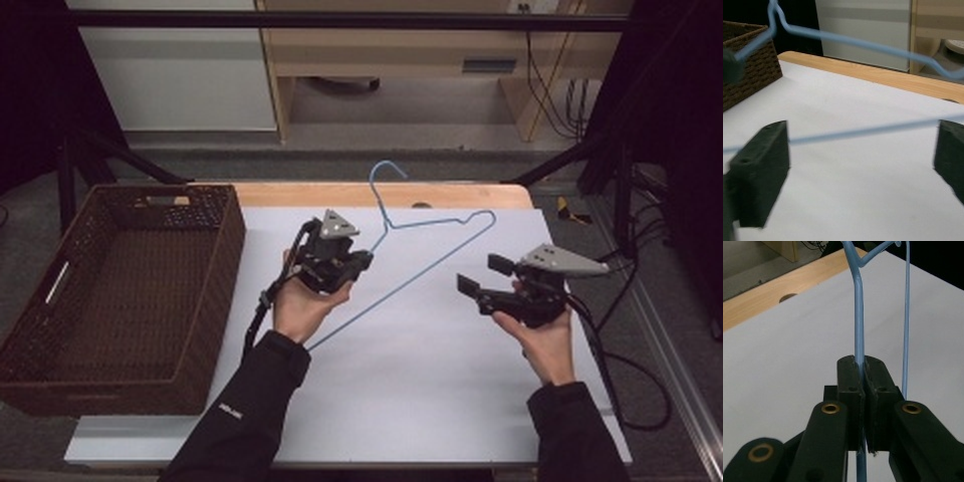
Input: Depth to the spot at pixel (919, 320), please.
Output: 360 millimeters
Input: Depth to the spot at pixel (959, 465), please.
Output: 49 millimeters
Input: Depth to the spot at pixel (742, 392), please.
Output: 271 millimeters
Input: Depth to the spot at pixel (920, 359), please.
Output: 313 millimeters
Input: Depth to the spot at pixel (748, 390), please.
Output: 273 millimeters
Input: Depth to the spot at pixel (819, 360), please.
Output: 305 millimeters
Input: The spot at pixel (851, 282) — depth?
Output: 416 millimeters
